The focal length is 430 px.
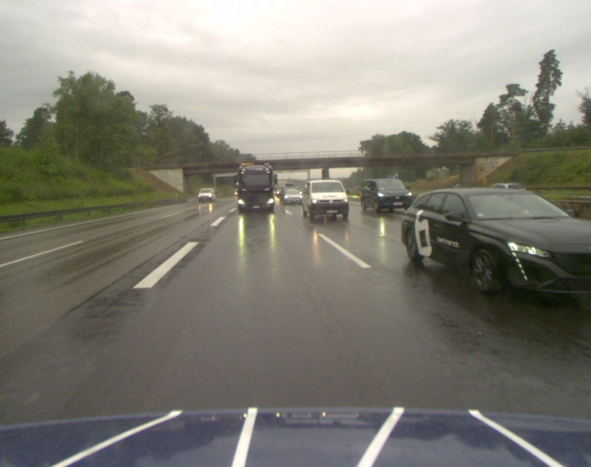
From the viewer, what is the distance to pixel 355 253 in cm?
1089

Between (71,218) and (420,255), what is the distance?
2325 centimetres

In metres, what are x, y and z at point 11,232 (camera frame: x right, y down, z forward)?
(-12.63, -0.02, 17.98)

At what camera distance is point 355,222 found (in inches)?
748

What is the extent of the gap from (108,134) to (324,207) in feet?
130

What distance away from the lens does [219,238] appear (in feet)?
48.7

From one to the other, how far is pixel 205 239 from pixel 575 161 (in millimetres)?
58242

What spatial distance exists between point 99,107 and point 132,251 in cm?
4143

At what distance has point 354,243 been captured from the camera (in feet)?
41.1

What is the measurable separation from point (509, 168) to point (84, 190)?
204 ft

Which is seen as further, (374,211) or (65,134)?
(65,134)

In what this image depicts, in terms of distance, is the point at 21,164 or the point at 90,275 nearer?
the point at 90,275

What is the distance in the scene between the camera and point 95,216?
2763 cm

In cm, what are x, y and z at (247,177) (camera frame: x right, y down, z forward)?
(-365, -409, 3069)

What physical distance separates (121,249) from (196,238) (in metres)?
2.78

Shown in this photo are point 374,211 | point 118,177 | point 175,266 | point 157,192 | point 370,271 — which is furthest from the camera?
point 157,192

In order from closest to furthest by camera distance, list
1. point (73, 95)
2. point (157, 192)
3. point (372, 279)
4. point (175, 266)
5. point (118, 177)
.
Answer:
point (372, 279)
point (175, 266)
point (73, 95)
point (118, 177)
point (157, 192)

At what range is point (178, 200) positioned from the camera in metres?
56.2

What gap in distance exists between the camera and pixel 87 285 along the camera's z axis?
770 centimetres

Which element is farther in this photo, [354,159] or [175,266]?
[354,159]

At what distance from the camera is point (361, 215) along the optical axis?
914 inches

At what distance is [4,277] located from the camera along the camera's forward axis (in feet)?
27.9

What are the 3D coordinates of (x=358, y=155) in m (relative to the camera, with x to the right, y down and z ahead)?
(9.88, -12.85, 71.22)
